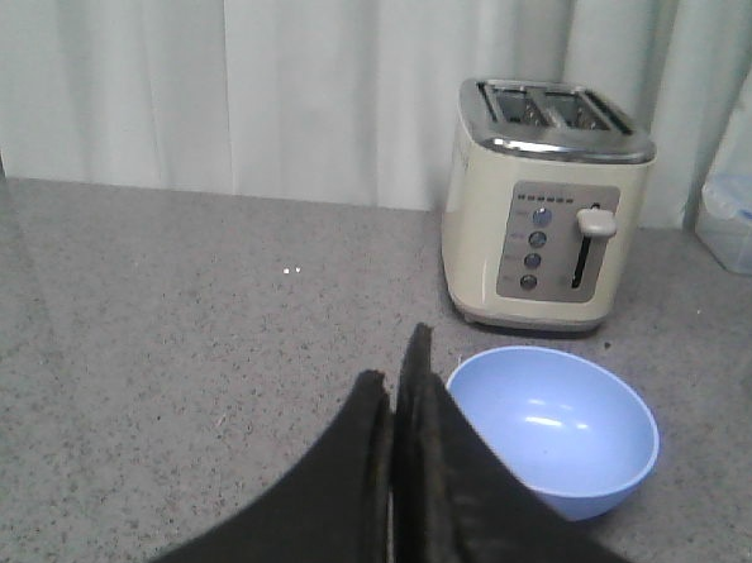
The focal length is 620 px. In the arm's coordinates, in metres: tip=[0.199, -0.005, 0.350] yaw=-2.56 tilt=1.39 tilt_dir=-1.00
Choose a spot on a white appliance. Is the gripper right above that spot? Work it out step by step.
White appliance: at (551, 163)
Spot straight below the gripper: below the image
Gap right in the image ≈ 0.119 m
Gap up in the image ≈ 0.363 m
Image right, in the arm's axes = (cos(yaw), sin(yaw)) = (cos(-2.56), sin(-2.56)) = (-0.836, -0.549)
Image up, in the arm's axes = (-sin(yaw), cos(yaw)) = (0.549, -0.836)
Move = gap right × image right + gap up × image up = 0.119 × (-0.836, -0.549) + 0.363 × (0.549, -0.836) = (0.100, -0.369) m
Goal = tip + move = (0.199, -0.005) + (0.100, -0.369) = (0.299, -0.374) m
Length of the move = √(0.100² + (-0.369)²) = 0.382 m
Lined up (within 0.02 m)? 0.382 ≥ 0.02, so no
